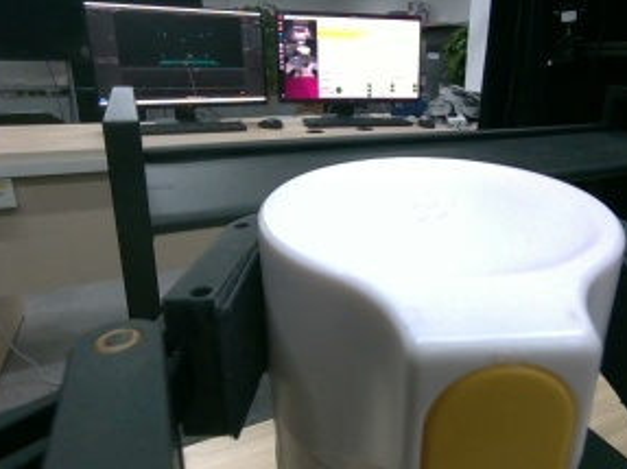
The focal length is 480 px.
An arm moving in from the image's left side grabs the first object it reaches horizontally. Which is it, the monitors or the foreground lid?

The monitors

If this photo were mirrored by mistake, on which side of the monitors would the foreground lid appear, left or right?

Left

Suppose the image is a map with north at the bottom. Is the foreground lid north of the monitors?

Yes

